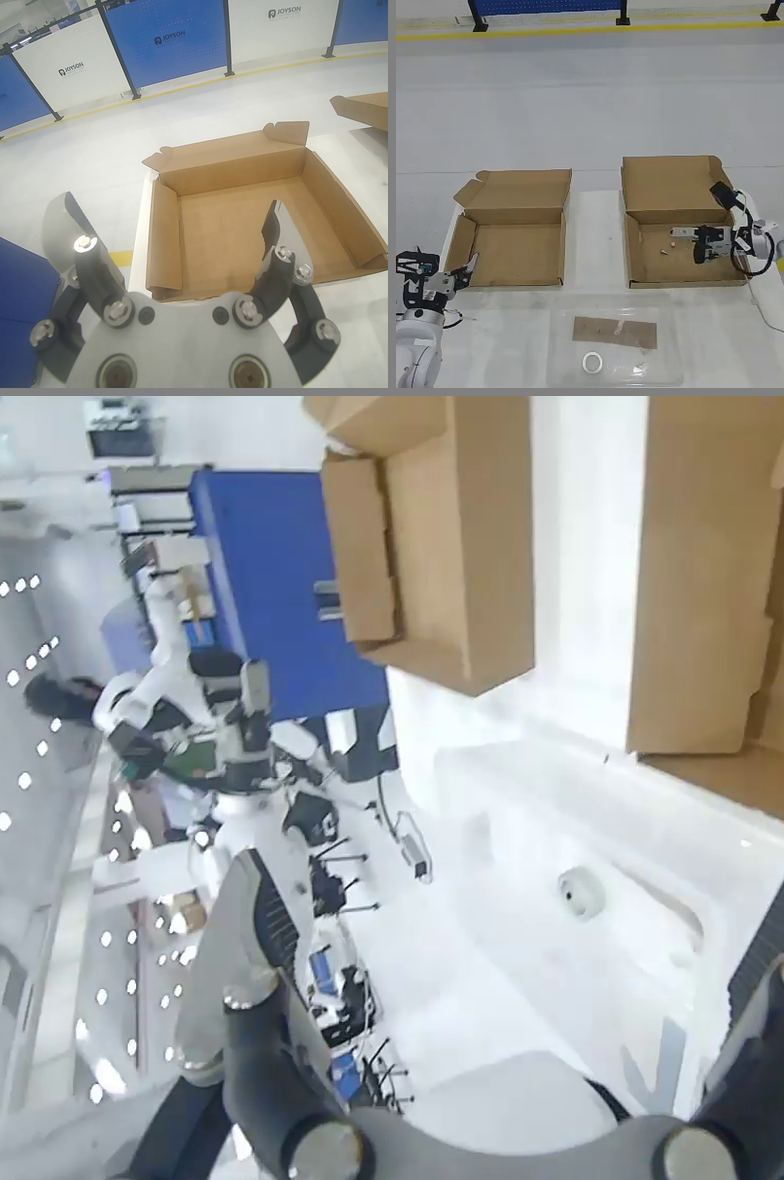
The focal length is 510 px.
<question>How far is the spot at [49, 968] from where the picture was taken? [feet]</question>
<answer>16.1ft.</answer>
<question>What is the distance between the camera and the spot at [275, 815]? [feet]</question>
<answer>2.0ft.</answer>
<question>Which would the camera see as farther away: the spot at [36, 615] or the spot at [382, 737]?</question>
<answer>The spot at [36, 615].</answer>
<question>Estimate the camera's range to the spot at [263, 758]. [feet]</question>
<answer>1.9ft.</answer>
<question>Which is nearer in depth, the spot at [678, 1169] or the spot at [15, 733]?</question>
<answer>The spot at [678, 1169].</answer>
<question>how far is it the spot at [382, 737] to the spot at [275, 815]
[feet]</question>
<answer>5.8ft.</answer>
